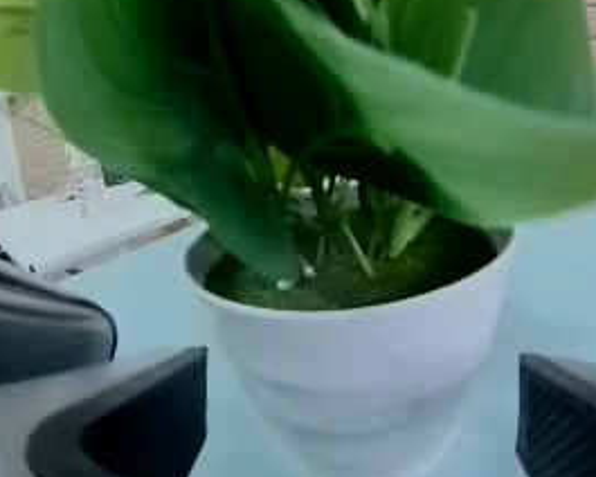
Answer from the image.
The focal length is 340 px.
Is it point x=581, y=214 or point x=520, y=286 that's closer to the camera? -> point x=520, y=286
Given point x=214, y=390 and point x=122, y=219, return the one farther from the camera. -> point x=122, y=219
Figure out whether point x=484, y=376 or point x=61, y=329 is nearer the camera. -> point x=61, y=329
